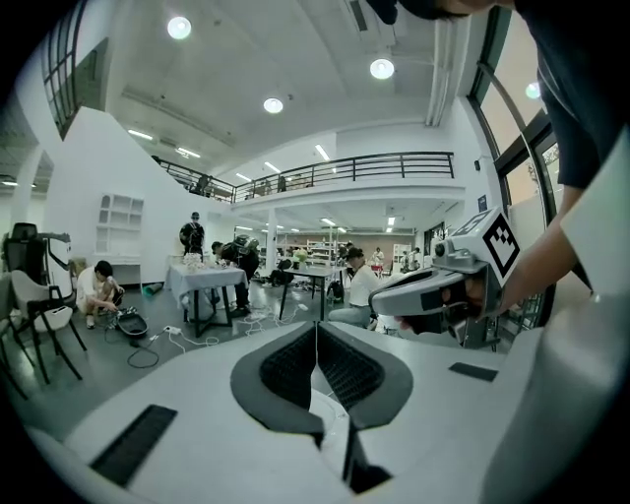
Work out which of pixel [215, 341] and pixel [321, 125] is closer to the camera.
A: pixel [321, 125]
B: pixel [215, 341]
-> B
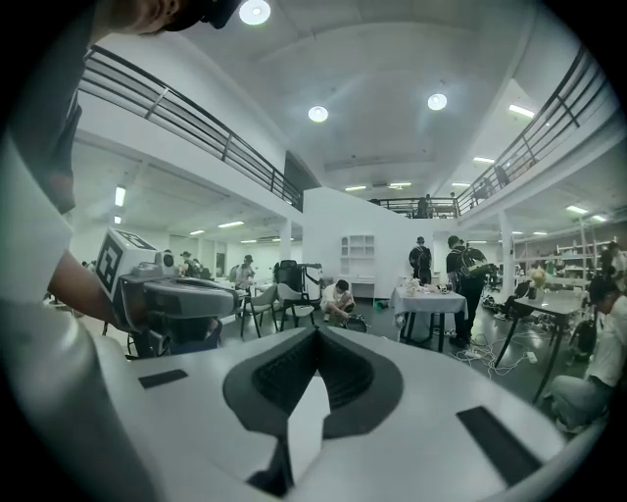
Work out which of pixel [247, 197] and pixel [391, 302] is closer to the camera.
A: pixel [391, 302]
B: pixel [247, 197]
-> A
